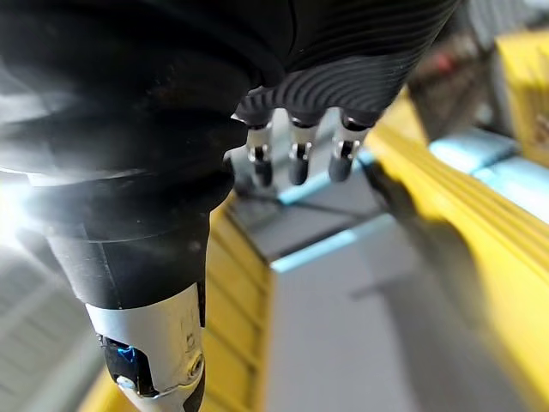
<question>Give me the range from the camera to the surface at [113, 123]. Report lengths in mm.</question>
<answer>Roughly 47 mm.</answer>
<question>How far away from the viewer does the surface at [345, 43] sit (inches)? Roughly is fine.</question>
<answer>Maybe 3 in.</answer>
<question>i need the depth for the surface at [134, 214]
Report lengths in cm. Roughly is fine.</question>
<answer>Approximately 6 cm.</answer>
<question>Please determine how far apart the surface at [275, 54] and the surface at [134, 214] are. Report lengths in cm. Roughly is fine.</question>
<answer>5 cm</answer>
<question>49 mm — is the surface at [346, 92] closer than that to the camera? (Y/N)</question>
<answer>N</answer>
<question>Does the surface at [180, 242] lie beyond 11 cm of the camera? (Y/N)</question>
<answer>N</answer>
